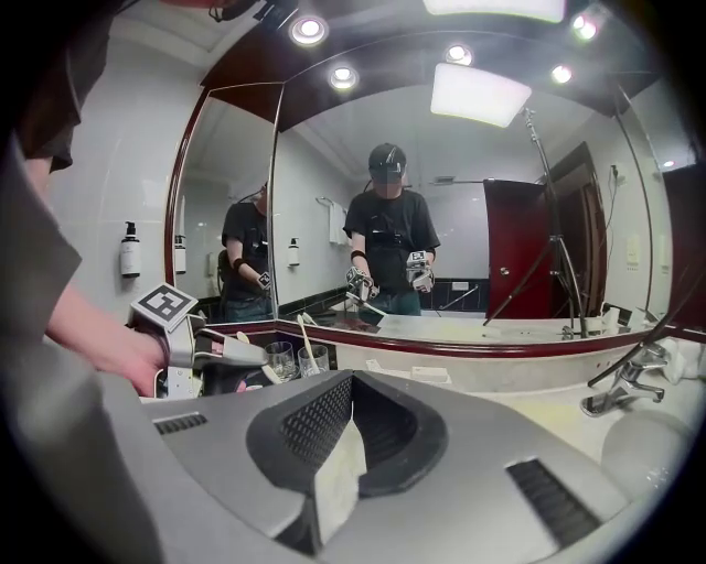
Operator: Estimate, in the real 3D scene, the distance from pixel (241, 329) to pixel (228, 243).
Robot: 711 mm or so.
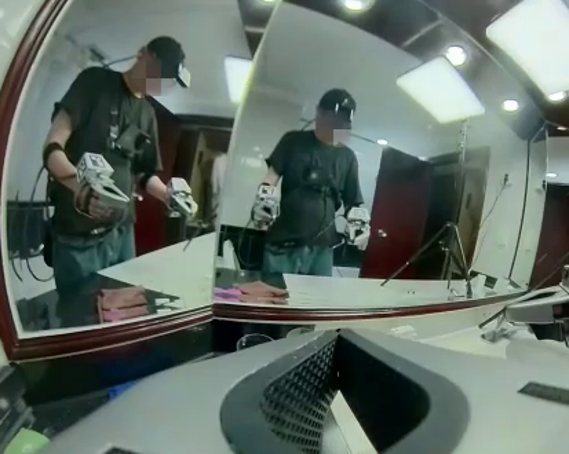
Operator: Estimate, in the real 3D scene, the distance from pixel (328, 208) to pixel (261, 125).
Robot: 1151 mm or so.
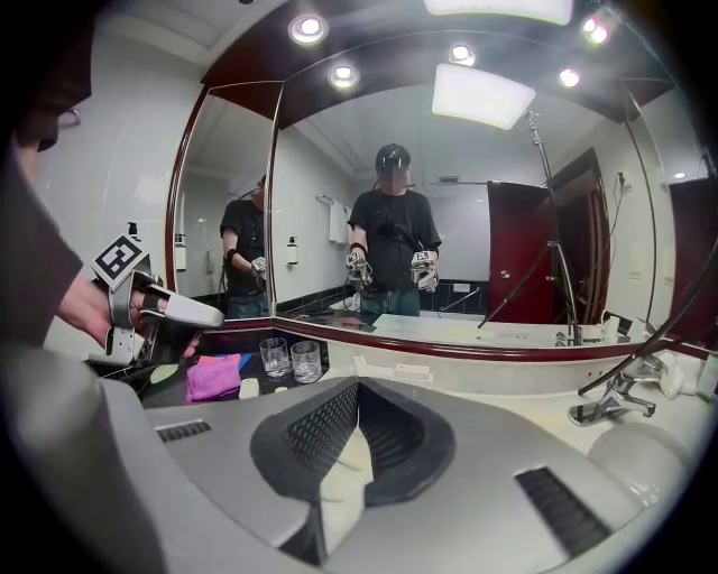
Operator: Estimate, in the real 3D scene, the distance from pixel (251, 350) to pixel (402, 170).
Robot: 1096 mm or so.
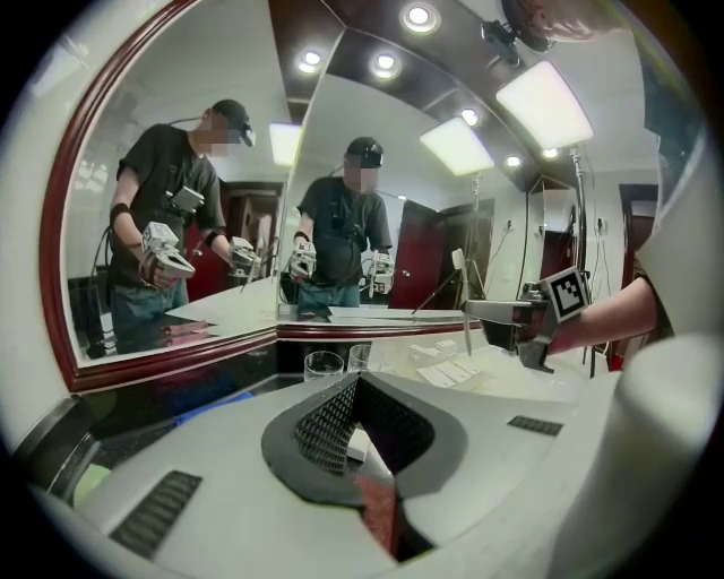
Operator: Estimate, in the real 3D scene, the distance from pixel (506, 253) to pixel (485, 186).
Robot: 766 mm or so.
